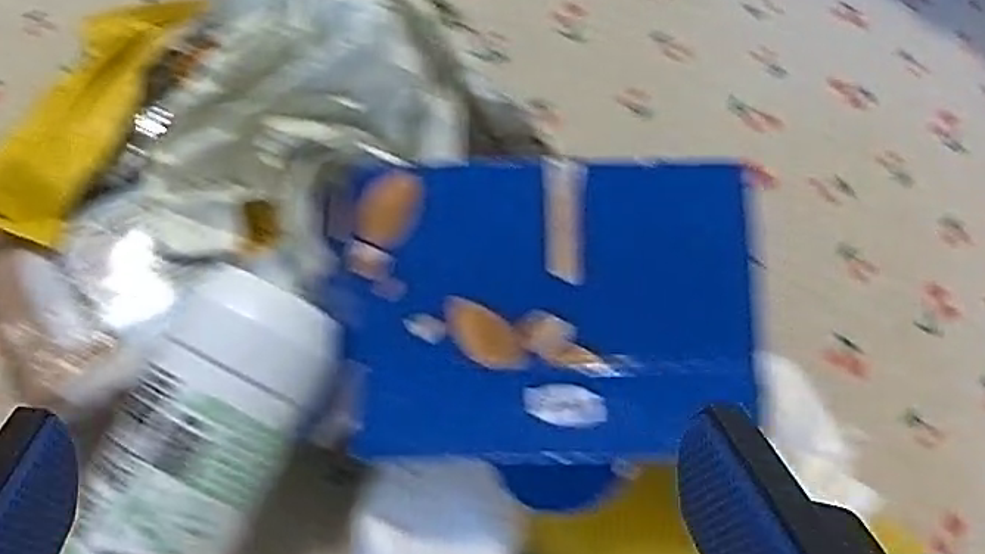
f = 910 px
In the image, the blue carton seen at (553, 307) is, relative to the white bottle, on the right.
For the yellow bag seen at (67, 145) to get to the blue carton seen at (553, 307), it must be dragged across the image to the right.
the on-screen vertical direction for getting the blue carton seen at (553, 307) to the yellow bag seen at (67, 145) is up
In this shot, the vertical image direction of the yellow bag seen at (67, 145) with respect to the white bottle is up.
